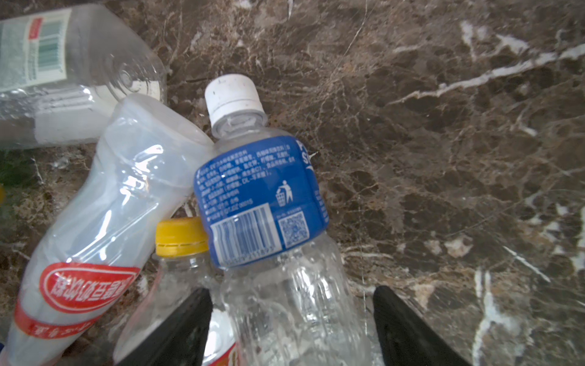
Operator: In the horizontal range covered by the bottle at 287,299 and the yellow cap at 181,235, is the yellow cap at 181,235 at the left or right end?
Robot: left
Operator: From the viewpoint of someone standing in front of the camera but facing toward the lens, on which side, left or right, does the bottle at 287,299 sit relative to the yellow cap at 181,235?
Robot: left
